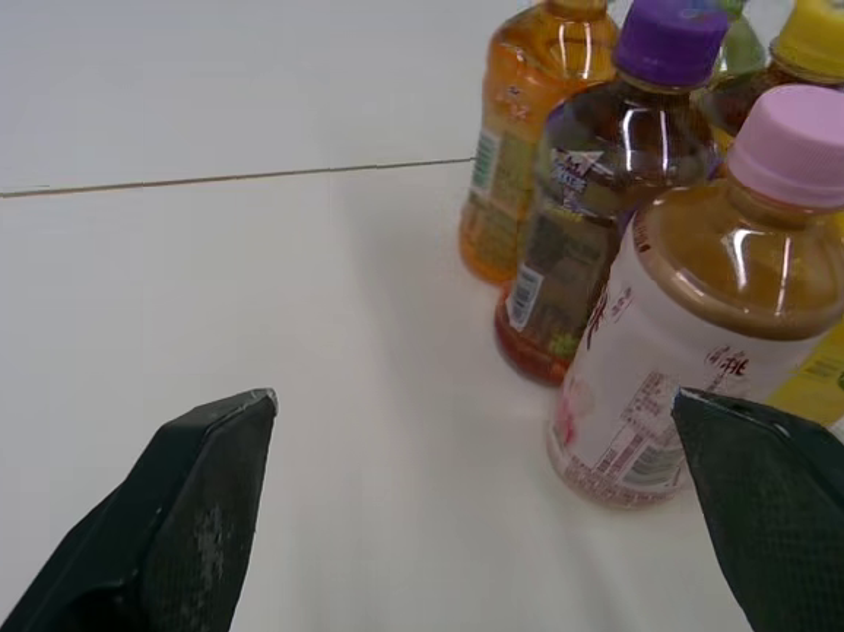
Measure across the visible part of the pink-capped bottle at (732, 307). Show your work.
True span ~ 6.2 cm
Edges: (638, 213), (797, 372)
Span in the image = sqrt((797 - 638)**2 + (372 - 213)**2) = 225 px
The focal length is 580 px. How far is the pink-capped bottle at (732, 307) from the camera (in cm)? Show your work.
Distance from the camera = focal length * true span / span in the image = 580 * 6.2 / 225 = 16.0 cm
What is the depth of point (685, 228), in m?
0.150
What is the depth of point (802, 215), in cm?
13.3
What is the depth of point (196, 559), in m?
0.067
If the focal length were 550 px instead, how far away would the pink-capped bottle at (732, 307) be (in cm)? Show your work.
Distance from the camera = focal length * true span / span in the image = 550 * 6.2 / 225 = 15.2 cm
